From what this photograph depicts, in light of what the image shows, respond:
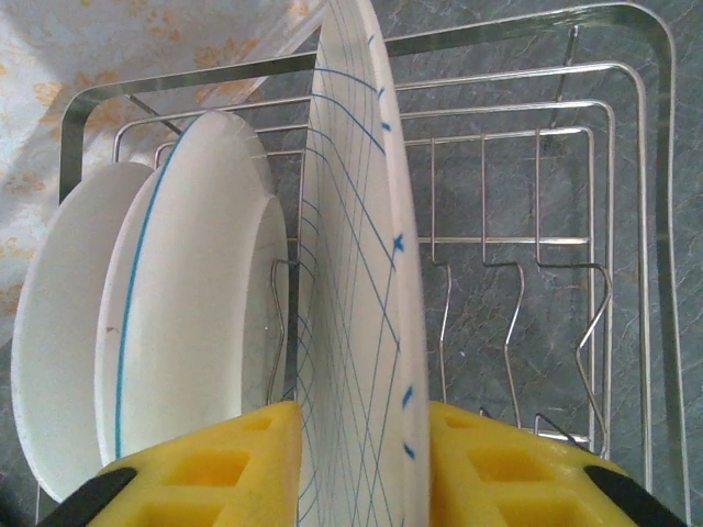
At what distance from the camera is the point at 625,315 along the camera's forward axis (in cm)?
25.0

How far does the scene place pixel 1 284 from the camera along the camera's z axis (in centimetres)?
35.3

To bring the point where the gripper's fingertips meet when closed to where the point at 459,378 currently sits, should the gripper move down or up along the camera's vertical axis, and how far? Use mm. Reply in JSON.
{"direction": "down", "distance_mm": 42}

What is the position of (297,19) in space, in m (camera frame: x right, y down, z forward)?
(-0.042, -0.174, 0.307)

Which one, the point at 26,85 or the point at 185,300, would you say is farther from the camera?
the point at 26,85

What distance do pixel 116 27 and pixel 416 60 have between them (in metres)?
0.186

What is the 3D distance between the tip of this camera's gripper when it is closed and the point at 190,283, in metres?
0.061

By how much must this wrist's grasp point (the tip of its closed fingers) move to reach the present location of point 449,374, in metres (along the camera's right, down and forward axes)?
(0.061, 0.040, 0.188)

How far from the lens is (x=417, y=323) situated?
65 mm

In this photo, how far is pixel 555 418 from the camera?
0.853ft

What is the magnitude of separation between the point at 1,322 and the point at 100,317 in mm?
350

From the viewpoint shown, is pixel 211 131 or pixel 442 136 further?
pixel 442 136

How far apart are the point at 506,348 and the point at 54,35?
310 millimetres

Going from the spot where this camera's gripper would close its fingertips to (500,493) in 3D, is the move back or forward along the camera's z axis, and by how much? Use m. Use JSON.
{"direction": "back", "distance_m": 0.035}

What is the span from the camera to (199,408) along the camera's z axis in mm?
121

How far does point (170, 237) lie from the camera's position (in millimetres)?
118

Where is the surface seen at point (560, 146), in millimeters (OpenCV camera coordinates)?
(127, -70, 265)

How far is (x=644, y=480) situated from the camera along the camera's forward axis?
244mm

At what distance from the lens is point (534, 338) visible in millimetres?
265

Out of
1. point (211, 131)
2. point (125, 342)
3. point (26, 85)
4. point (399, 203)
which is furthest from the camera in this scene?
point (26, 85)

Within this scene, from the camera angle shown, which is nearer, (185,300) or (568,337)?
(185,300)

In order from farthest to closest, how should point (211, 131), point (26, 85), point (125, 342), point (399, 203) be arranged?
point (26, 85) > point (211, 131) > point (125, 342) > point (399, 203)

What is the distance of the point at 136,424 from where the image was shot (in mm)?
106

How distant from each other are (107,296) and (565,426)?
0.255 m

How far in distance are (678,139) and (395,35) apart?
0.190 meters

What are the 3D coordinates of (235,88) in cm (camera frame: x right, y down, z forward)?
(-9.2, -13.1, 32.7)

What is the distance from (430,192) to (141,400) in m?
0.226
